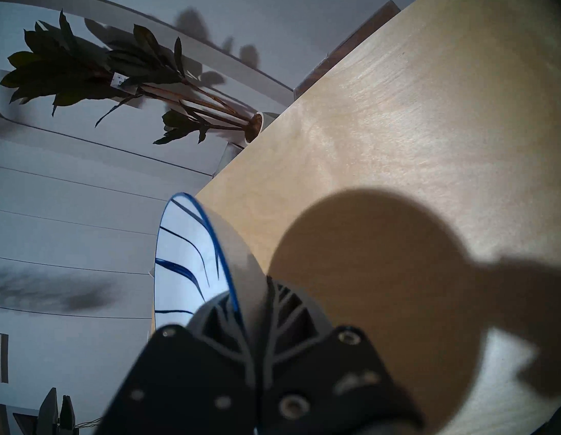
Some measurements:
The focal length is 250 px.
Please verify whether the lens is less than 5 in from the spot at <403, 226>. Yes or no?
No.
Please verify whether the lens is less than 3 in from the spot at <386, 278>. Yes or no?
No.
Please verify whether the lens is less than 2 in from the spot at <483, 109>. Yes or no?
No.
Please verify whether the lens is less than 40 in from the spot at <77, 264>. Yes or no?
No.
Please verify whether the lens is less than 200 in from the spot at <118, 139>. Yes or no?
Yes.
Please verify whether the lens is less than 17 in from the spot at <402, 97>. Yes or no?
Yes.
